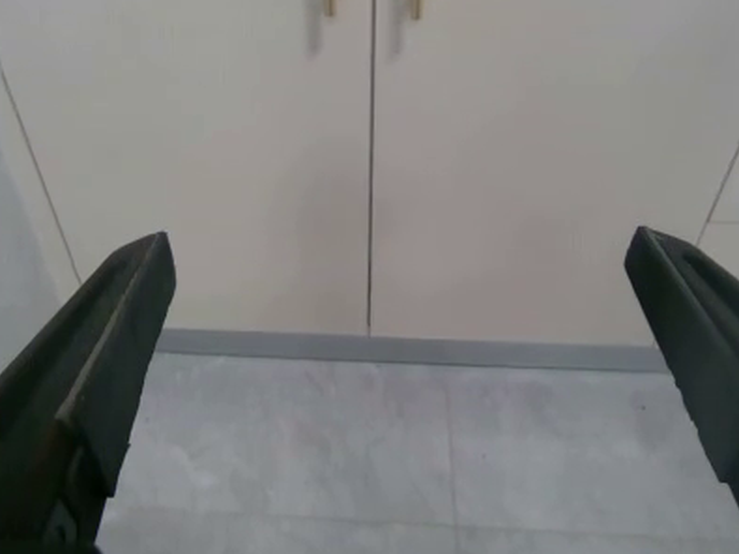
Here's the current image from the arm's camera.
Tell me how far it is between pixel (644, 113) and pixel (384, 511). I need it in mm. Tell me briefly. Somewhere around 609 mm.
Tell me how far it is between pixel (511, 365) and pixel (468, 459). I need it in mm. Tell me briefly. Somewhere around 194 mm.
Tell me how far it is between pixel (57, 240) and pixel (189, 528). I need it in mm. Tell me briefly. Somewhere around 431 mm.
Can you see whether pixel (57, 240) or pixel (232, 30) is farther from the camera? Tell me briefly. Pixel (57, 240).
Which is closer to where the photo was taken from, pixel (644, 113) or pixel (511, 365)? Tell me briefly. Looks like pixel (644, 113).
